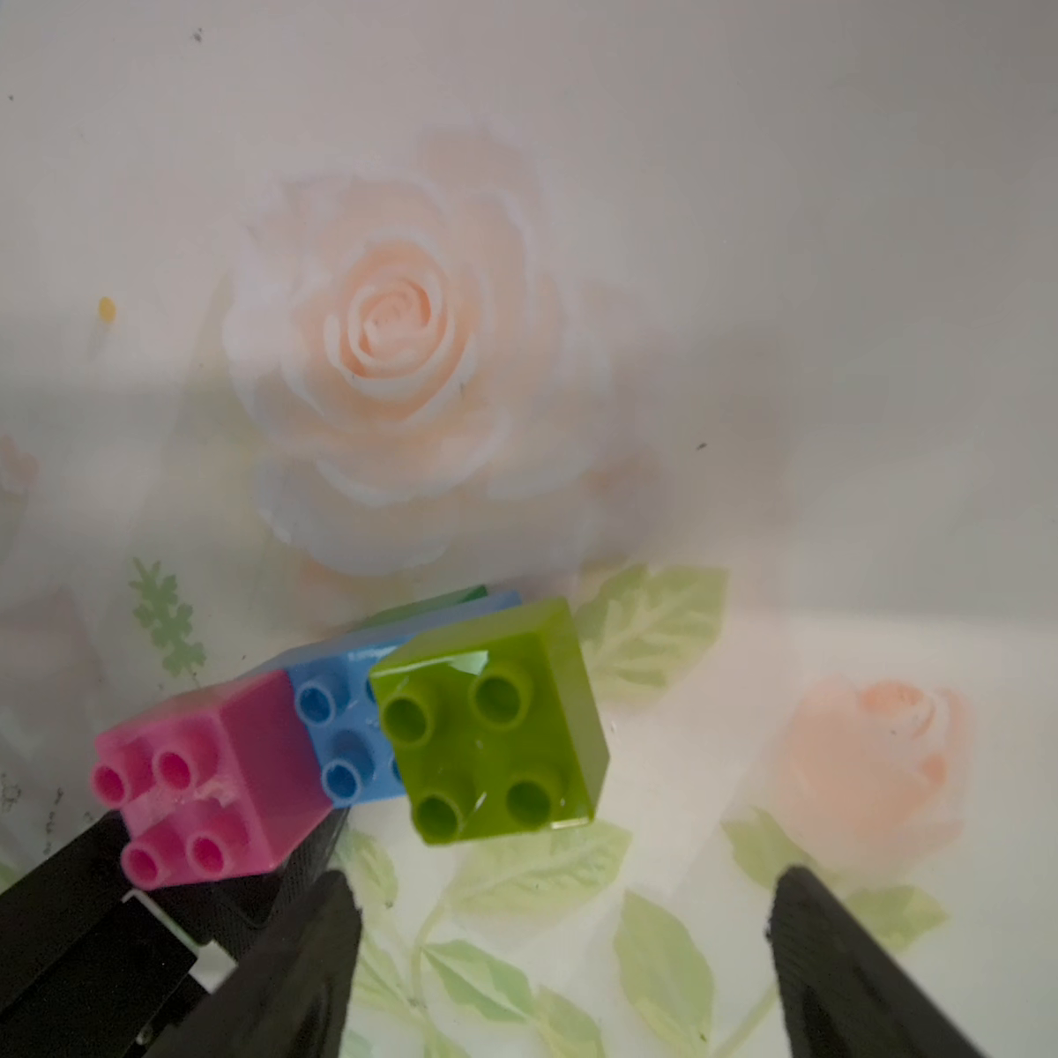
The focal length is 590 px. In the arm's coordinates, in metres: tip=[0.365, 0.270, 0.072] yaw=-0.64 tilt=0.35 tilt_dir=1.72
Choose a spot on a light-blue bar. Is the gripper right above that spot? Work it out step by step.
Light-blue bar: pixel (338, 725)
Going straight down, the gripper lands at: (626, 707)
Offset right in the image ≈ -0.053 m
Offset up in the image ≈ 0.011 m (measured in the arm's xy plane; from this camera angle, the point appears below the landing spot)
Image right, in the arm's axes = (cos(yaw), sin(yaw)) = (cos(-0.64), sin(-0.64)) = (0.802, -0.597)
Image up, in the arm's axes = (-sin(yaw), cos(yaw)) = (0.597, 0.802)
Move = offset right × image right + offset up × image up = -0.053 × (0.802, -0.597) + 0.011 × (0.597, 0.802) = (-0.036, 0.040) m
Goal = tip + move = (0.365, 0.270) + (-0.036, 0.040) = (0.329, 0.310) m
Length of the move = √((-0.036)² + 0.040²) = 0.054 m
Lined up (within 0.02 m)? 0.054 ≥ 0.02, so no
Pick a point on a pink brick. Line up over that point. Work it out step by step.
Pink brick: pixel (210, 786)
Going straight down, the gripper lands at: (626, 707)
Offset right in the image ≈ -0.070 m
Offset up in the image ≈ 0.005 m (measured in the arm's xy plane; from this camera angle, the point appears below the landing spot)
Image right, in the arm's axes = (cos(yaw), sin(yaw)) = (cos(-0.64), sin(-0.64)) = (0.802, -0.597)
Image up, in the arm's axes = (-sin(yaw), cos(yaw)) = (0.597, 0.802)
Move = offset right × image right + offset up × image up = -0.070 × (0.802, -0.597) + 0.005 × (0.597, 0.802) = (-0.053, 0.046) m
Goal = tip + move = (0.365, 0.270) + (-0.053, 0.046) = (0.312, 0.316) m
Length of the move = √((-0.053)² + 0.046²) = 0.070 m
Lined up before the move (within 0.02 m)? 0.070 ≥ 0.02, so no
